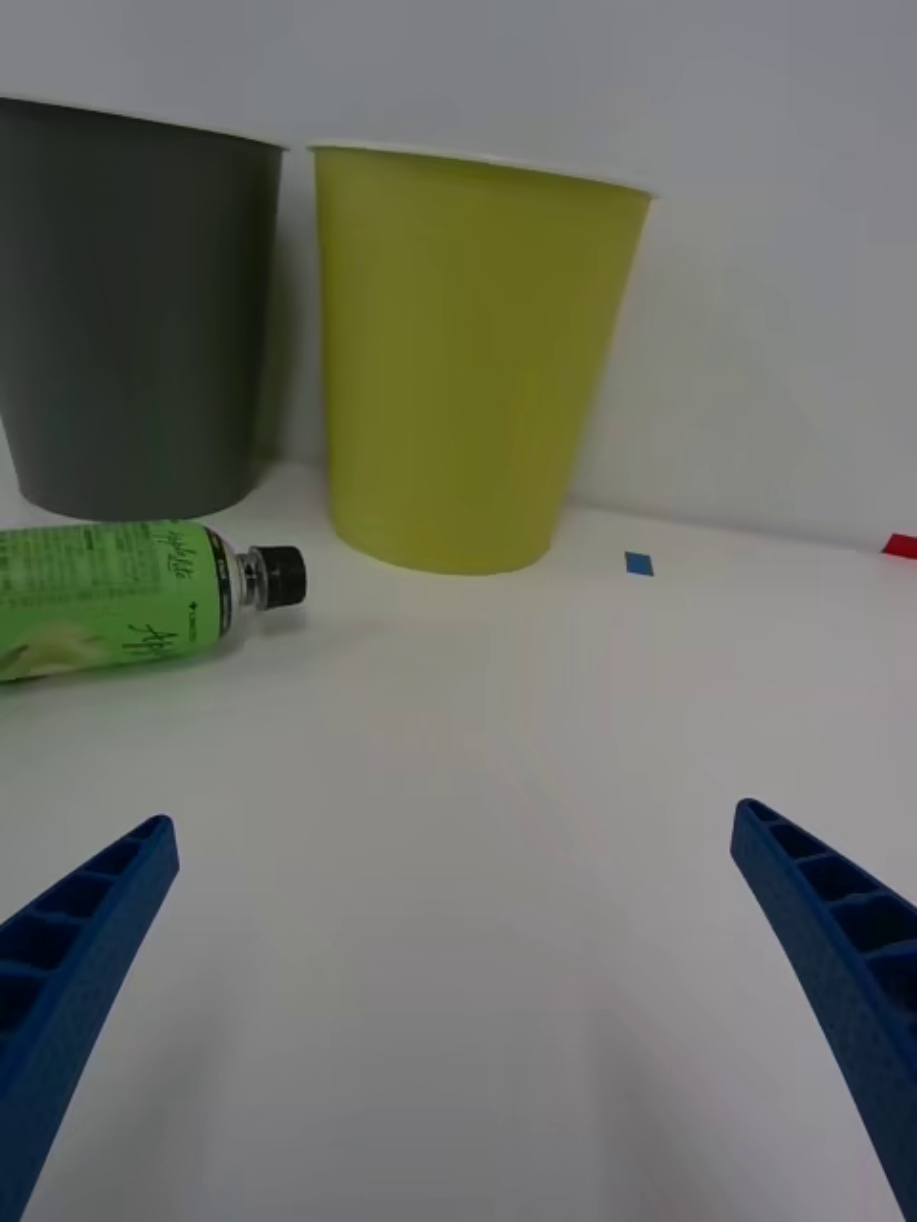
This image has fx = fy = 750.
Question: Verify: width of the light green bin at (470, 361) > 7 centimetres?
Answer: yes

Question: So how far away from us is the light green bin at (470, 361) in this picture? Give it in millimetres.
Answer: 407 millimetres.

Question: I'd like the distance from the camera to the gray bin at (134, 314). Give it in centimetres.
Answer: Depth: 42.2 centimetres.

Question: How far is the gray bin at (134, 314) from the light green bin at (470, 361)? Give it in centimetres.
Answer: ~19.4 centimetres

